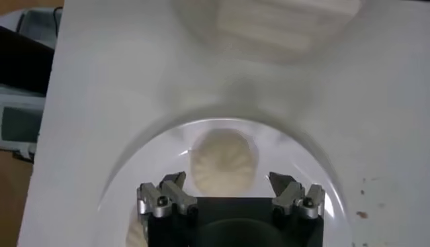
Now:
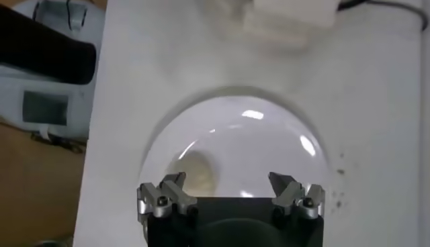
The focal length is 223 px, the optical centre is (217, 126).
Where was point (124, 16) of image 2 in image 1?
[85, 20]
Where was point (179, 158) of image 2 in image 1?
hidden
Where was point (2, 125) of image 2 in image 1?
out of view
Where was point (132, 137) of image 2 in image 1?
[89, 171]
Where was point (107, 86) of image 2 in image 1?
[61, 106]
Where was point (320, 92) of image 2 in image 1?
[331, 110]
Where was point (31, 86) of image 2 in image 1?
[12, 102]
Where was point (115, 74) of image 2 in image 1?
[71, 92]
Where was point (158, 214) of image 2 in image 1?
on the gripper
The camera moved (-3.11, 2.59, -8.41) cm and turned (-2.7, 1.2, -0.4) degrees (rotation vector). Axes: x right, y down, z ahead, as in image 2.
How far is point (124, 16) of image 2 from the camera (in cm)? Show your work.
Same point in image 1: (85, 20)
Lens distortion: small
With the camera's turn undone = (85, 20) rotated by (2.7, -1.2, 0.4) degrees = (76, 4)
Parallax in x = 76 - 124 = -48 px
Pixels from centre = 76 - 217 = -141 px
Depth = (focal length * move right - pixels from centre * move ahead) / parallax = (223 * (-3.11) - (-141) * (-8.41)) / (-48) = (-693.53 - 1185.81) / (-48) = -1879.34 / (-48) = 39.2 cm
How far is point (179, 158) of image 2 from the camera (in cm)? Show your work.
Same point in image 1: hidden, so can't triangulate
Depth: about 36.9 cm
